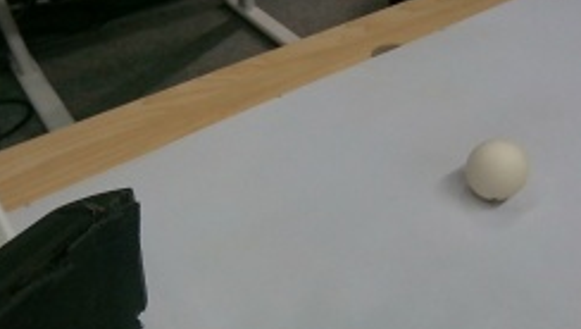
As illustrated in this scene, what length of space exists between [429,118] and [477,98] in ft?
0.17

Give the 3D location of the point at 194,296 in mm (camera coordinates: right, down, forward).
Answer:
(-52, 73, 285)

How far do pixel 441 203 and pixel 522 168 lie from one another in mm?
56

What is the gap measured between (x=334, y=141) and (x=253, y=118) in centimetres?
6.9

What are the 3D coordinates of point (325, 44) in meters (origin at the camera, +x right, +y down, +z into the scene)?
(0.037, -0.124, 0.539)

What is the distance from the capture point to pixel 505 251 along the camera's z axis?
300mm

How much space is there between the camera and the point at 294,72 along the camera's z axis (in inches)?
19.65

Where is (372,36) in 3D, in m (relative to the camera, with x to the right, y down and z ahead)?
(0.089, -0.135, 0.549)

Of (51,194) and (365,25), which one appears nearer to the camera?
(51,194)

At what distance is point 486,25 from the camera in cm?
52.1

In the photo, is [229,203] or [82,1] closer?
[229,203]

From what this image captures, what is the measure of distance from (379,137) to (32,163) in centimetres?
26.6

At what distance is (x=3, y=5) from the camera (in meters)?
1.49

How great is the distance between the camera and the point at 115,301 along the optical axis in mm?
84

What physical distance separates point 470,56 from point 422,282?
27.1cm

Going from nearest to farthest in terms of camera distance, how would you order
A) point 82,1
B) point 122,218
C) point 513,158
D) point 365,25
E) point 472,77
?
point 122,218 → point 513,158 → point 472,77 → point 365,25 → point 82,1

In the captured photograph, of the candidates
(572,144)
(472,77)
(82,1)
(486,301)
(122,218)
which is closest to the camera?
(122,218)

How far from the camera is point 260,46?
175.4 cm

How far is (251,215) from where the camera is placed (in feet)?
1.08

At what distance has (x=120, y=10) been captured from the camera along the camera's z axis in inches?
77.65

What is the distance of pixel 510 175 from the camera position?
0.31 meters

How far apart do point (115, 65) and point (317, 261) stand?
1547 mm

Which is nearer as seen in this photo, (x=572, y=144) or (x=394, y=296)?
(x=394, y=296)
